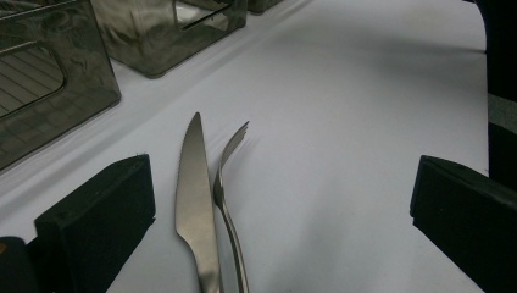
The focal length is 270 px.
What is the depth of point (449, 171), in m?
0.075
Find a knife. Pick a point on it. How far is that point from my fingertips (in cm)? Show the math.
Where the fingertips would meet: at (281, 164), depth ≈ 11.4 cm
Knife: at (194, 200), depth ≈ 15.6 cm
Ahead = object depth - fingertip depth = 15.6 - 11.4 = 4.2 cm
Right of the fingertips ≈ -4.7 cm
Down from the fingertips ≈ 2.4 cm
Total distance = sqrt(ahead^2 + right^2 + down^2) = sqrt(4.2^2 + (-4.7)^2 + 2.4^2) = 6.7 cm
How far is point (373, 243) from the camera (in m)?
0.151
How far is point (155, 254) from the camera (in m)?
0.136
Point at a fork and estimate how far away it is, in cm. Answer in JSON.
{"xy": [235, 139], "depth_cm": 17.7}
